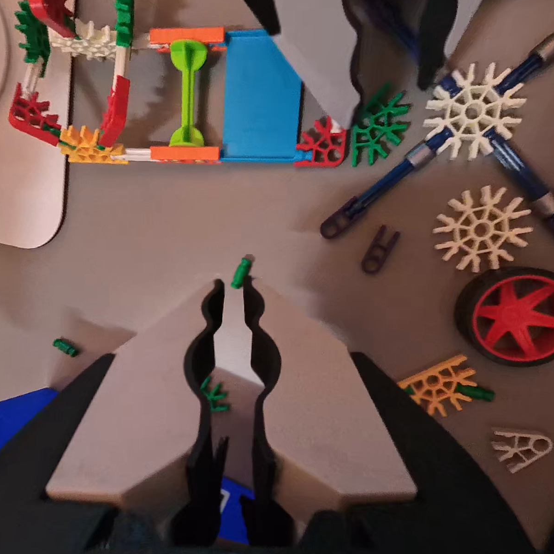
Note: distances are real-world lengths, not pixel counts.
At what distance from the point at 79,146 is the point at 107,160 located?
0.052ft

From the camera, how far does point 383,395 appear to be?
3.28 inches

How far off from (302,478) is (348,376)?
0.030 meters

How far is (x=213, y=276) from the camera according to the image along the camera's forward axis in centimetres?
21.4

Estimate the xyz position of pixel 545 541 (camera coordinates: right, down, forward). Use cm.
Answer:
(13.4, 13.5, 19.0)

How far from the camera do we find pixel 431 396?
192 millimetres

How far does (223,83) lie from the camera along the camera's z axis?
20.8 cm

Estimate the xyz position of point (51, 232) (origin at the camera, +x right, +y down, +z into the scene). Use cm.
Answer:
(-14.7, -2.8, 22.9)

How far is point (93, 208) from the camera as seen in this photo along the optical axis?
22.6cm

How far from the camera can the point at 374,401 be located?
8.1 centimetres

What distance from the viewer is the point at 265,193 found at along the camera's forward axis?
0.207 m

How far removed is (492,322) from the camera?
18.6 centimetres

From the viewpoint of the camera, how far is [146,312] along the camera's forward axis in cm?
22.3

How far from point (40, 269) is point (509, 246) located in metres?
0.270

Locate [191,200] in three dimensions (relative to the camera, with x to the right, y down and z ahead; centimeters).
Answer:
(-5.1, -4.2, 21.5)
